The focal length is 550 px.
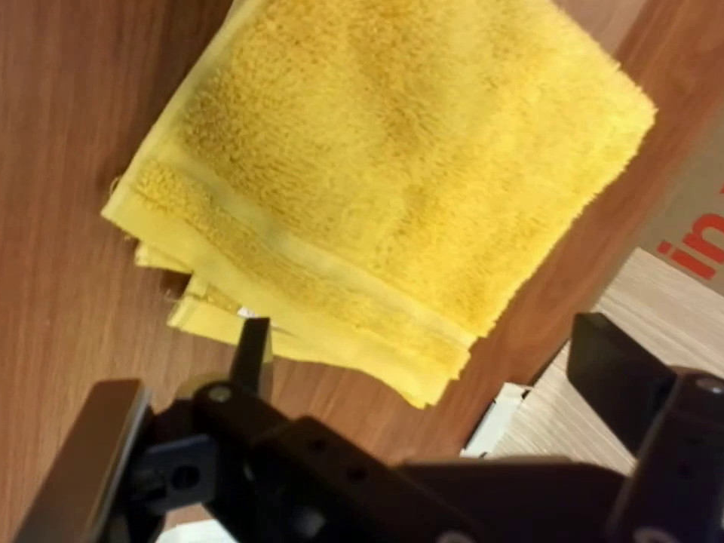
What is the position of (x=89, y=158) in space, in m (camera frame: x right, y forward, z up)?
(-0.091, 0.180, 0.038)

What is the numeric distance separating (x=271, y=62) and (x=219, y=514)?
13.8 cm

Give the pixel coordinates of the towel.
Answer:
(388,150)

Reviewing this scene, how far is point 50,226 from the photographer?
0.187m

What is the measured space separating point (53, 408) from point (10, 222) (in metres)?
0.095

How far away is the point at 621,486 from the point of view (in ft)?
0.274

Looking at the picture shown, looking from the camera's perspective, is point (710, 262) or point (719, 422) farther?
point (710, 262)

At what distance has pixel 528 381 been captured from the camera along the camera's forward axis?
39.1 centimetres

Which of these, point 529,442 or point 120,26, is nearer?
point 120,26

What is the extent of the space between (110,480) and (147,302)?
5.78 inches

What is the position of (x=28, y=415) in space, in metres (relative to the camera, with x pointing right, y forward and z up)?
(-0.144, 0.231, -0.062)

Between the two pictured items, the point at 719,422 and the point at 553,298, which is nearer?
the point at 719,422

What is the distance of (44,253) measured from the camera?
0.631ft

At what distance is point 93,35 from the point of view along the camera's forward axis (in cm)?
16.0

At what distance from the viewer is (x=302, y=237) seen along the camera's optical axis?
223 millimetres

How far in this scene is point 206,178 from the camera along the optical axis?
0.199m

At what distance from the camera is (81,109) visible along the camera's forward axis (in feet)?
0.558

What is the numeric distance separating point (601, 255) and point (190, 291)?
242 millimetres
